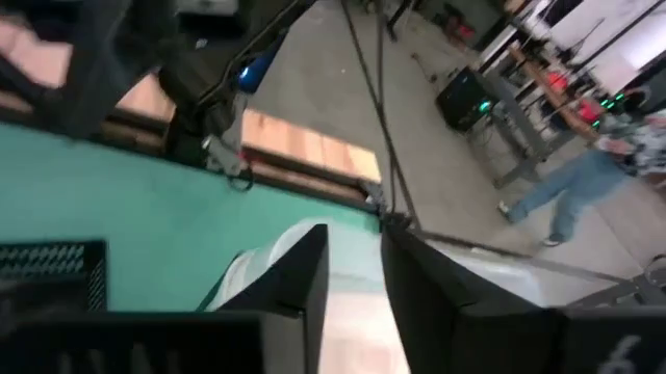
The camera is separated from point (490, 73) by 3.59 meters.
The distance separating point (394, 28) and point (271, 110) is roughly 3.03 meters.
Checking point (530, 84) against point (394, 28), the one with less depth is point (530, 84).
